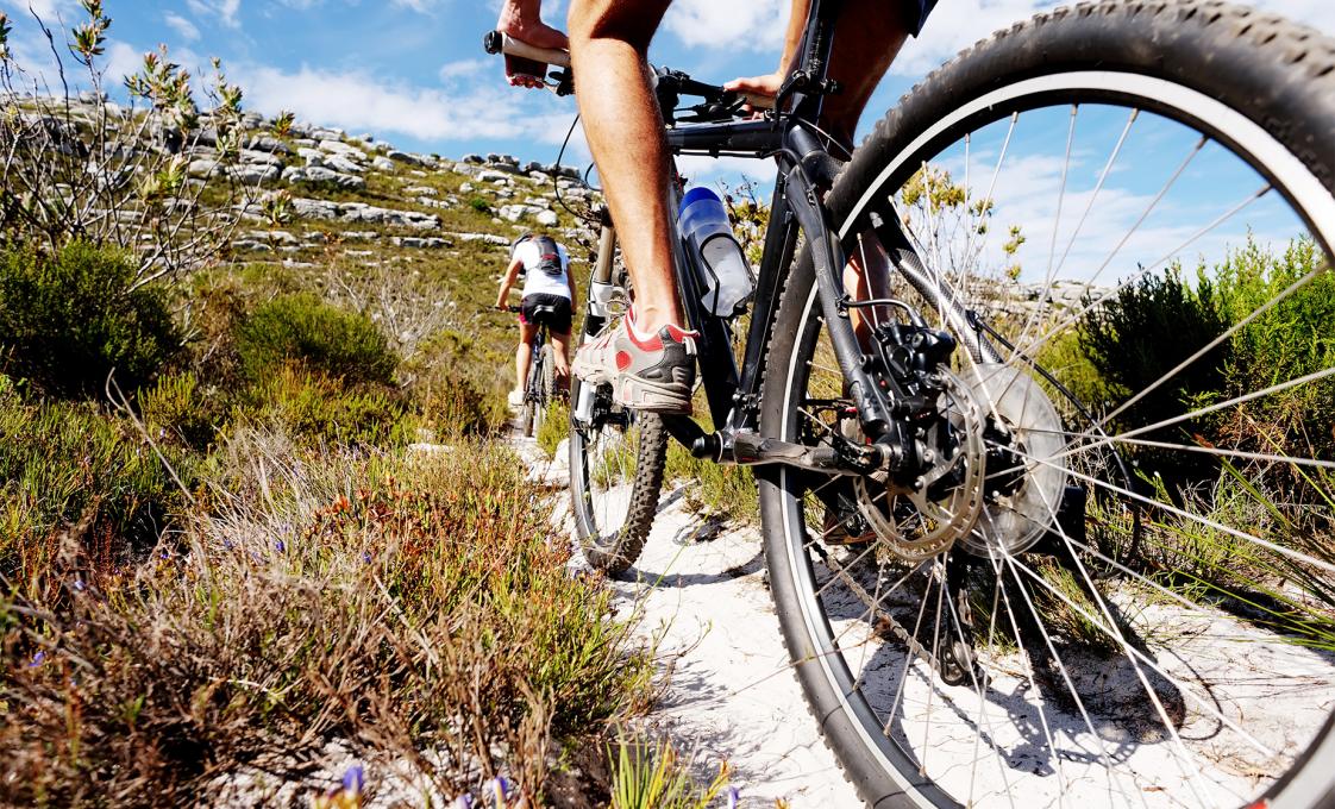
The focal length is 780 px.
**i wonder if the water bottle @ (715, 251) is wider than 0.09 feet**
Yes

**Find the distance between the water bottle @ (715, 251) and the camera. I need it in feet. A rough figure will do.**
4 feet

